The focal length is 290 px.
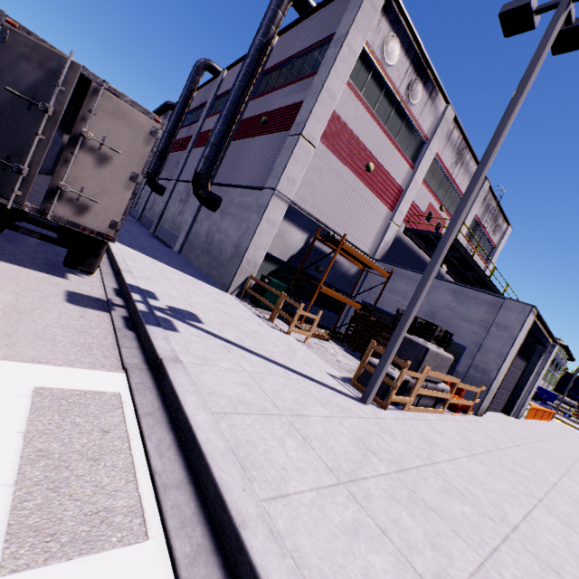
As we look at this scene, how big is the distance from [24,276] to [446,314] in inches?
590

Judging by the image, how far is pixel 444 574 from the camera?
2.79 meters

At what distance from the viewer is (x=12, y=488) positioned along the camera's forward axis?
207 centimetres

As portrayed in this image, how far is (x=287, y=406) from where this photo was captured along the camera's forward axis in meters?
4.70

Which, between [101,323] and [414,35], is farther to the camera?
[414,35]

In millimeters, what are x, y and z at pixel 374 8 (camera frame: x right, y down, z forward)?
(3629, -11924, 12289)

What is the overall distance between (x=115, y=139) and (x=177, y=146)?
26882mm

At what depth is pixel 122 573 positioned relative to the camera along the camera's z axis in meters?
1.89

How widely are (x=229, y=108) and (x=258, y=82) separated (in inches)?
184

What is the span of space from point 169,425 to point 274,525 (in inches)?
62.2

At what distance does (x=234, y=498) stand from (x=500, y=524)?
14.0ft

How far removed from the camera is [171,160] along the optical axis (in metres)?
29.0

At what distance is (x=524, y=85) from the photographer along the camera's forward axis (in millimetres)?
6207

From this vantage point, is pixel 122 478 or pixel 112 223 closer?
pixel 122 478

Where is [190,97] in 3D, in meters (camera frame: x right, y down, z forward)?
(-8.81, -17.09, 25.73)

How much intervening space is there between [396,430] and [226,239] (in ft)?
38.0

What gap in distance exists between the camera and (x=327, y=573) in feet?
7.38

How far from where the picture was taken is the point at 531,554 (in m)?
3.83

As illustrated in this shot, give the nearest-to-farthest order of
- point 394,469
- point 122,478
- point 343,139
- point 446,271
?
point 122,478 < point 394,469 < point 343,139 < point 446,271

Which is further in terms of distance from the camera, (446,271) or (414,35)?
(446,271)

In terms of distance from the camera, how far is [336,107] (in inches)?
512

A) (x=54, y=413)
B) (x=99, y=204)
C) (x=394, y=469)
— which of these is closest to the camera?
(x=54, y=413)

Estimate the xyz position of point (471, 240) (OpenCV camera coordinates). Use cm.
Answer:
(1547, -418, 2456)
